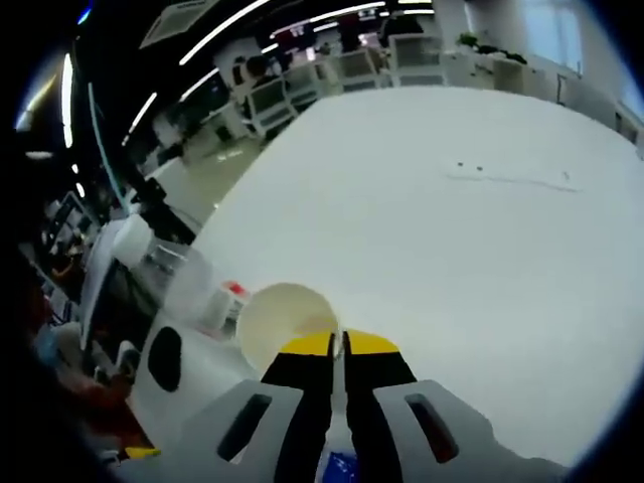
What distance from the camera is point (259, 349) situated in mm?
126

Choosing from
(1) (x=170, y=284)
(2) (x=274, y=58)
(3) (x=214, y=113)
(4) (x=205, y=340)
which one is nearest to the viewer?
(1) (x=170, y=284)

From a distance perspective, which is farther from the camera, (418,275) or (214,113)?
(214,113)

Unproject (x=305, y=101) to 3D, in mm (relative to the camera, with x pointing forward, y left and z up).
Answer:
(2290, 341, 1692)

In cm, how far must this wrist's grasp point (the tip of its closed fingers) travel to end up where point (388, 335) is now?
7.1

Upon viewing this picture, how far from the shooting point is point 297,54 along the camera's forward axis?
2.306 meters

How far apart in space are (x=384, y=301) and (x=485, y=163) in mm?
281

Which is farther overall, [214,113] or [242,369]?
[214,113]

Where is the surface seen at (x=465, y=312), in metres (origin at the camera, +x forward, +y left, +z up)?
(0.162, -0.123, -0.071)

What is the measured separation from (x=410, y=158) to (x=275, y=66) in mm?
3200

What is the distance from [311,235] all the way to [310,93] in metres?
2.701

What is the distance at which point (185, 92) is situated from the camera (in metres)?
2.604

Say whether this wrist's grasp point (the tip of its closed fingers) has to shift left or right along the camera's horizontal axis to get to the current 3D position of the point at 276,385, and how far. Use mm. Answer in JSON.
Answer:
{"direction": "left", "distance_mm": 30}

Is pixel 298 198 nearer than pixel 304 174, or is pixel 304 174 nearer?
pixel 298 198

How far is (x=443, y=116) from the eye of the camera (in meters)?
0.407

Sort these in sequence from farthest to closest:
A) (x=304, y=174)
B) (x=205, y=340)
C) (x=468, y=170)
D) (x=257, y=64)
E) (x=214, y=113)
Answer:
(x=214, y=113) → (x=257, y=64) → (x=304, y=174) → (x=468, y=170) → (x=205, y=340)

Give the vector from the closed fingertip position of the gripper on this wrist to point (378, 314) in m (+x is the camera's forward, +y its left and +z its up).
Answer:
(0.063, -0.033, -0.020)

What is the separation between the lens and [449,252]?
206 mm

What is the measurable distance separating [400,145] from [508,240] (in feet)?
0.859

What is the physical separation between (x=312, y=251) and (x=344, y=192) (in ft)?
0.355

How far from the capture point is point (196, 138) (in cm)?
316.6

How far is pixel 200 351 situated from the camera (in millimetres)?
212

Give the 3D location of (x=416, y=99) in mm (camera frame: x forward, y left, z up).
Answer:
(519, -255, 417)

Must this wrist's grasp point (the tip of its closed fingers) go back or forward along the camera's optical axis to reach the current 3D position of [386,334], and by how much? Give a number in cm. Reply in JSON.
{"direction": "forward", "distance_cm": 4.8}

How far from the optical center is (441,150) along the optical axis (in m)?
0.322

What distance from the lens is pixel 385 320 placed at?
185 millimetres

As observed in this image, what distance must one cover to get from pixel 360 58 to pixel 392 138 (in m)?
1.997
